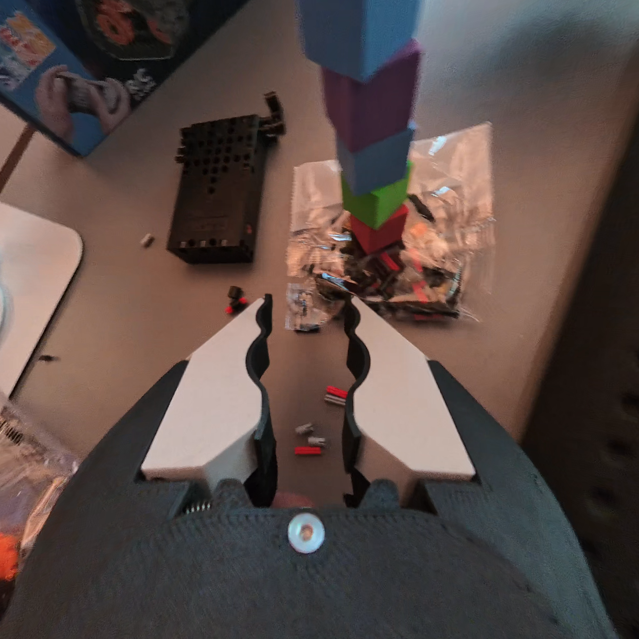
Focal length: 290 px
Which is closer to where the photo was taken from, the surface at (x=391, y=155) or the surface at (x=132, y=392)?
the surface at (x=391, y=155)
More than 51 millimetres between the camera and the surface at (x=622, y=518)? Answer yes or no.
yes
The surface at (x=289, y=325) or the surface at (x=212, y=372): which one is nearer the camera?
the surface at (x=212, y=372)
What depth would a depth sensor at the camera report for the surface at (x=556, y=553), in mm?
approximately 50 millimetres
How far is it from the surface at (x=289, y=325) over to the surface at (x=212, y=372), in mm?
approximately 111 millimetres
